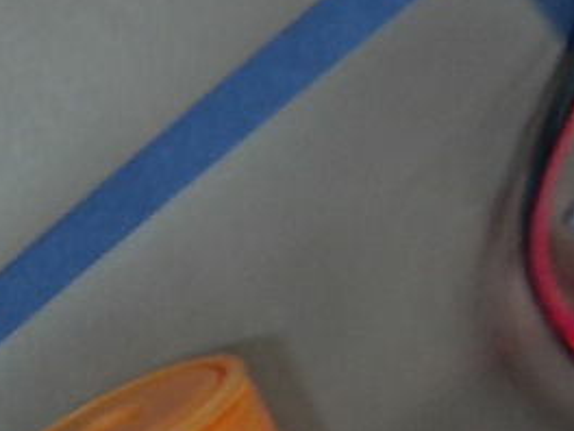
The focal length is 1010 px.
In camera coordinates, the spot at (429, 292) has a depth of 18.1 cm.
The camera sees the spot at (164, 42) at a depth of 17.5 cm.
The camera sees the spot at (396, 379) at a depth of 18.3 cm.
The vector from the spot at (438, 127) to the spot at (396, 379) has a length of 4.4 cm.
The distance from the camera to the spot at (555, 194) is 18.0 cm.
The z-distance from the camera to the spot at (438, 127) is 17.9 cm.
The spot at (301, 347) sits 18.1 cm from the camera.
